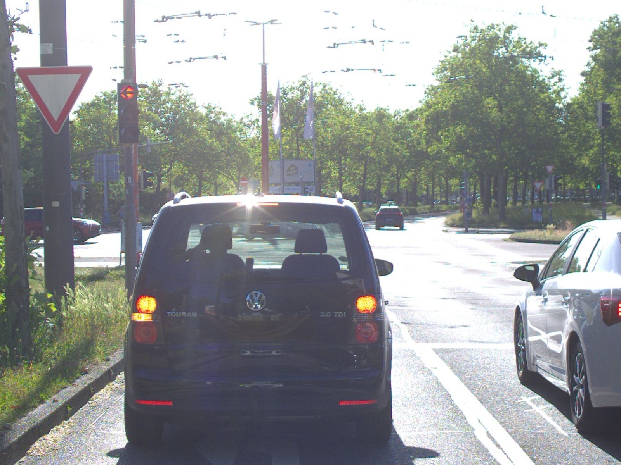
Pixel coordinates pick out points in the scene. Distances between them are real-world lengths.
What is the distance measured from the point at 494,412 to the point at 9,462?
3.97 metres

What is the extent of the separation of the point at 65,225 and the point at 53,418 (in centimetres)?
5276

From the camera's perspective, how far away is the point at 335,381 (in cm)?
794

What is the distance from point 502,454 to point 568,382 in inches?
71.3

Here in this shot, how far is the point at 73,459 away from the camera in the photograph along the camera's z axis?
8162 millimetres

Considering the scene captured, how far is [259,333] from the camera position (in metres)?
8.07

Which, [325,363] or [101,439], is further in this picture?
[101,439]

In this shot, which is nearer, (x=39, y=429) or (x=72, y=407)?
(x=39, y=429)

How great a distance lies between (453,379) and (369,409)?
13.8ft

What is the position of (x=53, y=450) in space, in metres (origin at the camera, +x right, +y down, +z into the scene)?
(-1.62, 1.37, 8.41)

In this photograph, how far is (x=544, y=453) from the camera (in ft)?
27.7

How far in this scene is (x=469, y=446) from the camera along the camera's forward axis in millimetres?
8599

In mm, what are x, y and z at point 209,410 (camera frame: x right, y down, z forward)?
(-607, 1064, 7971)

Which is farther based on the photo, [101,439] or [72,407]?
[72,407]

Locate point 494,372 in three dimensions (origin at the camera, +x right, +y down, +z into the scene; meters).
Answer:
(1.74, 1.32, 12.64)

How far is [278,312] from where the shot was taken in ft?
26.2

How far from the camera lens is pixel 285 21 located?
7978 cm

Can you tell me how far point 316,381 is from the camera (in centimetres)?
794

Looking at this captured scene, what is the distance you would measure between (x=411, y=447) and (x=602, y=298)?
5.22 ft

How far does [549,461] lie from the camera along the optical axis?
822cm

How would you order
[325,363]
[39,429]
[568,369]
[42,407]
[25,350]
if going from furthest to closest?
[25,350] > [568,369] > [42,407] > [39,429] > [325,363]

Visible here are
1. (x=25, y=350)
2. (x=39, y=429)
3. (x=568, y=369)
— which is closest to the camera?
(x=39, y=429)

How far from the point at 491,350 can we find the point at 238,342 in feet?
23.2
